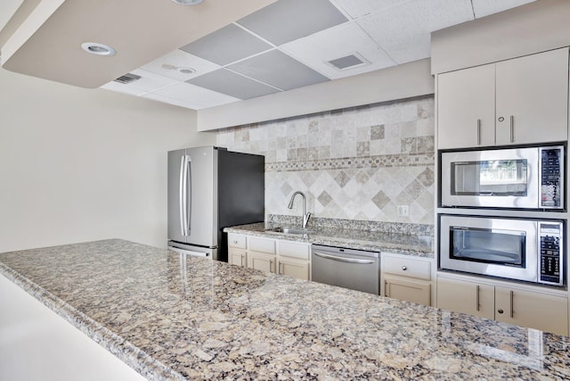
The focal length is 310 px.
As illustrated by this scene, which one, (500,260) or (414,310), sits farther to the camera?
(500,260)

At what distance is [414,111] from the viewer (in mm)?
2896

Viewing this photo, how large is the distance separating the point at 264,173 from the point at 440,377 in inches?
140

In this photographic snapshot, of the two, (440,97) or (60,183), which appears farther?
(60,183)

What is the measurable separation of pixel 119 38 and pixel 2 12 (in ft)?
3.73

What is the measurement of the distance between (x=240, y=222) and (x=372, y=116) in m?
1.87

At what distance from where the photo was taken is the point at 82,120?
3197mm

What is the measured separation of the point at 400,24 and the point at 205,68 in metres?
1.64

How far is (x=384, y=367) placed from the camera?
0.64 metres

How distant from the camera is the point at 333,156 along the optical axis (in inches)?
135

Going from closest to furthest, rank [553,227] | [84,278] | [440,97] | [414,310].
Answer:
[414,310] → [84,278] → [553,227] → [440,97]

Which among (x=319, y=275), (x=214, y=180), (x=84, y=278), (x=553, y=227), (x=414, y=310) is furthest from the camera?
(x=214, y=180)

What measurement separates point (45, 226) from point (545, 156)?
155 inches

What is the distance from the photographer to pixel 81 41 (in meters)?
1.67

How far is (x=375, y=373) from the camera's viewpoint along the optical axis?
620mm

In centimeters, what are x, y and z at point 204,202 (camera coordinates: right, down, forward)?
(-88, 13, 342)

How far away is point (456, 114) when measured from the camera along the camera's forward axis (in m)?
2.12

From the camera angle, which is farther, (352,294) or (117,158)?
(117,158)

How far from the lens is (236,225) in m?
3.61

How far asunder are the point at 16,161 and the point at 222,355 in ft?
10.2

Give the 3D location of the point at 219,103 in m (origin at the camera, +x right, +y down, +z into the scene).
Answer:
(-0.83, -1.11, 3.97)

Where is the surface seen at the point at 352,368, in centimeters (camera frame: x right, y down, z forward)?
(14, 36, 63)

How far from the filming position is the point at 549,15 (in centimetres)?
184
